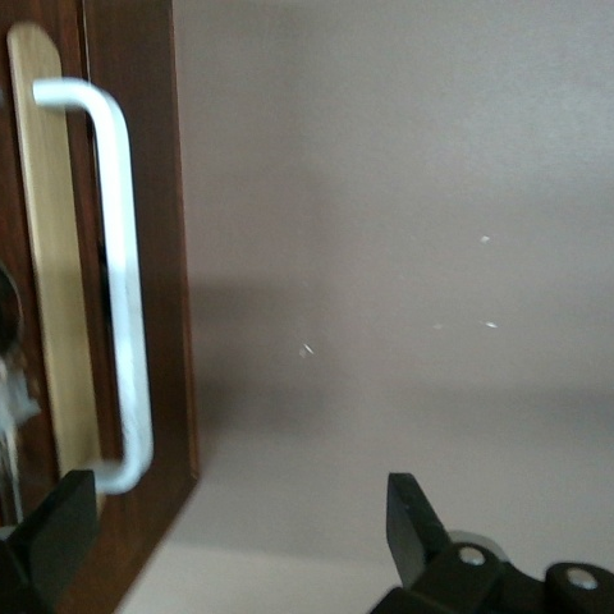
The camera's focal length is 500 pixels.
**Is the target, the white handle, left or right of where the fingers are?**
left

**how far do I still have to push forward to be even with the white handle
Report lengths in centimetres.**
3.9 cm

